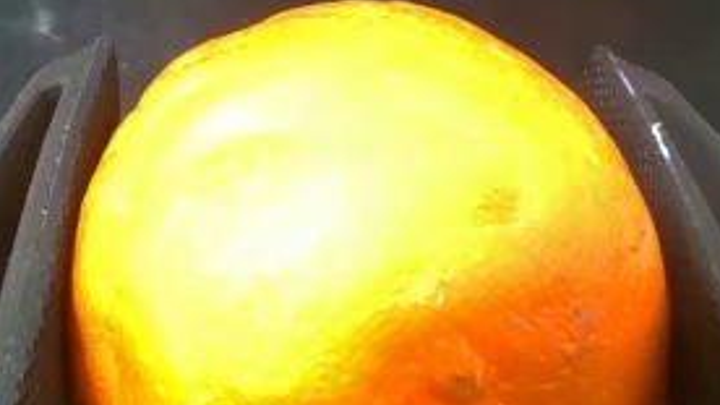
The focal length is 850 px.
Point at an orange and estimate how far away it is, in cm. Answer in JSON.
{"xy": [374, 280], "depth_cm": 7.7}
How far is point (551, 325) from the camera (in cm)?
7.8
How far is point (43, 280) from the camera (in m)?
0.089
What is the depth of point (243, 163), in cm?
8.5
